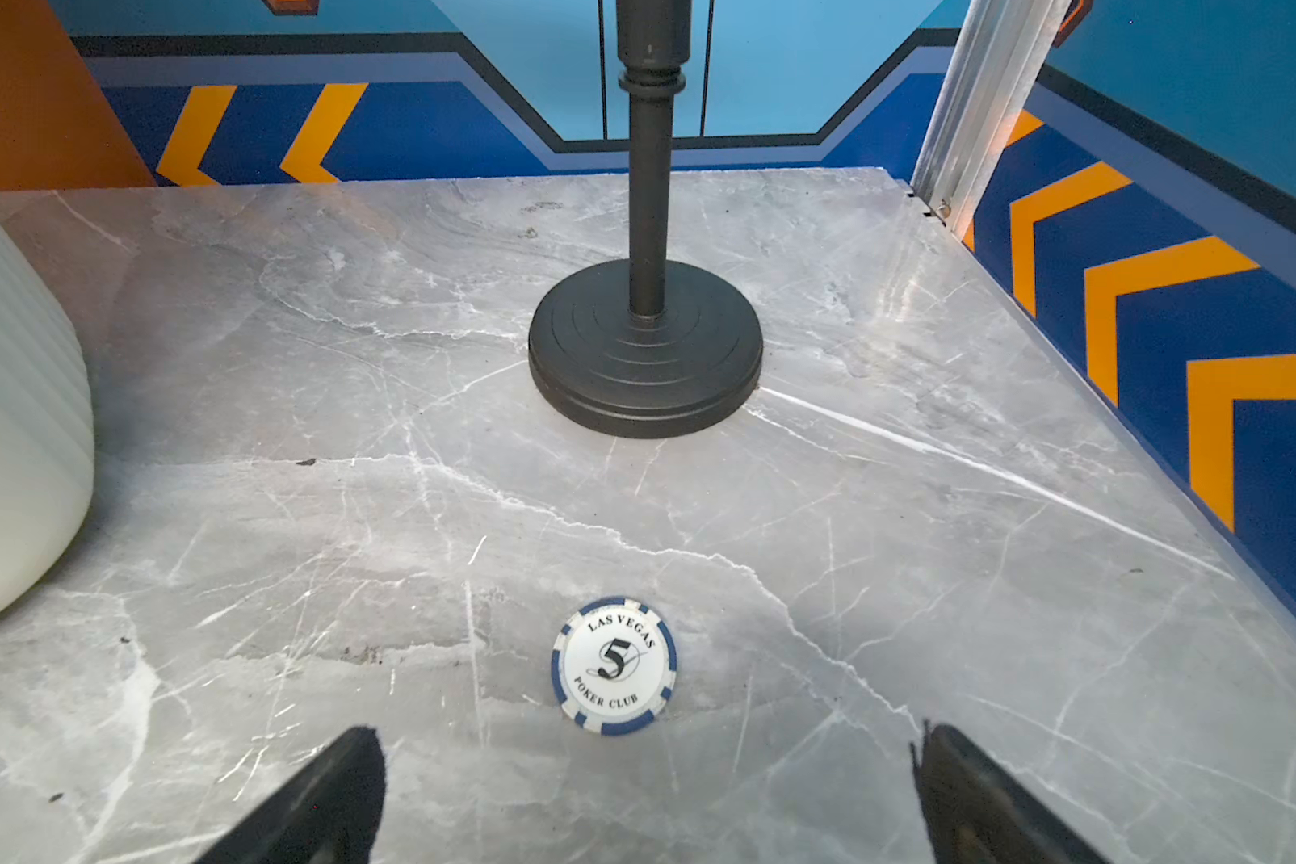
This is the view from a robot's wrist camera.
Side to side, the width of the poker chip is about 0.039 m.
